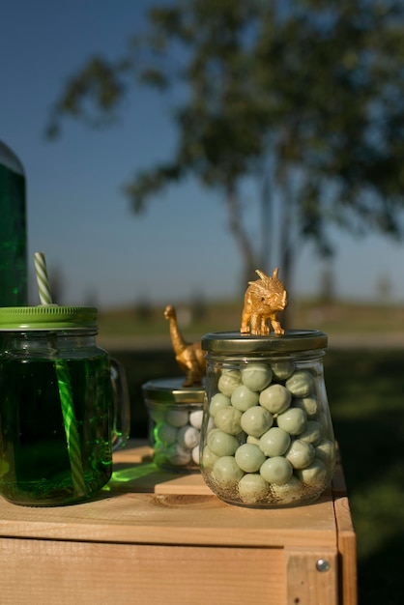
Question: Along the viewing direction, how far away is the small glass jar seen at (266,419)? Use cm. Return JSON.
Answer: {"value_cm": 63.8}

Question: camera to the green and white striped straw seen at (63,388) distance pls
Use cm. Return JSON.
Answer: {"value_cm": 66.5}

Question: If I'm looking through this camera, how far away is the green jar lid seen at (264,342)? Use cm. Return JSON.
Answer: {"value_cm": 64.2}

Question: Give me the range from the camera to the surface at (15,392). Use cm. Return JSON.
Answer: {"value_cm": 66.6}

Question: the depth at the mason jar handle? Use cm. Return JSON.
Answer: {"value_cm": 77.7}

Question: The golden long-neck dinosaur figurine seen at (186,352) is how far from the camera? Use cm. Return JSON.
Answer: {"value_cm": 79.2}

